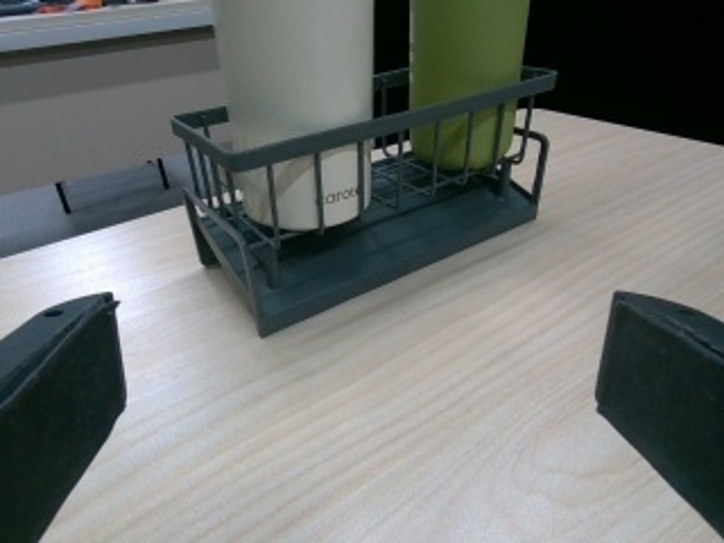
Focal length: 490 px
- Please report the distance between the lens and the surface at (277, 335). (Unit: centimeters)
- Looks like 27.6 centimeters.
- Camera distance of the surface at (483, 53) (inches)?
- 11.9 inches, roughly.
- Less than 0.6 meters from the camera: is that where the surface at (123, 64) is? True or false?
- False.
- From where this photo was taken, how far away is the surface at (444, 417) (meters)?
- Close to 0.227 meters.
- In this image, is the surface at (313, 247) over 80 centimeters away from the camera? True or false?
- False.
